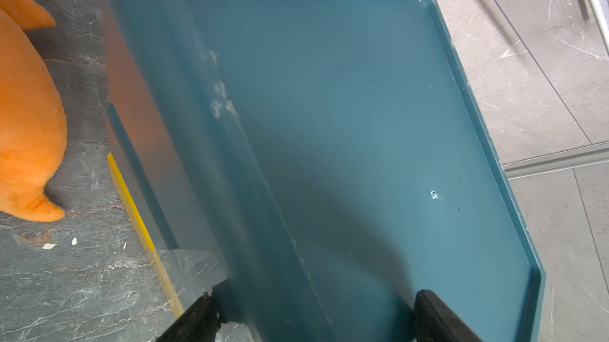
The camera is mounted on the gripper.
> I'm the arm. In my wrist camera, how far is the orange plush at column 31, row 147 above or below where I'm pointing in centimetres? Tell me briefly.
1.7 cm up relative to the gripper axis.
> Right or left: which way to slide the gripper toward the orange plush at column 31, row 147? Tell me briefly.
Left, I think.
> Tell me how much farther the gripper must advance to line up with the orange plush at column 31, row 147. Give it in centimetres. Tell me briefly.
Looks like 10.3 cm.
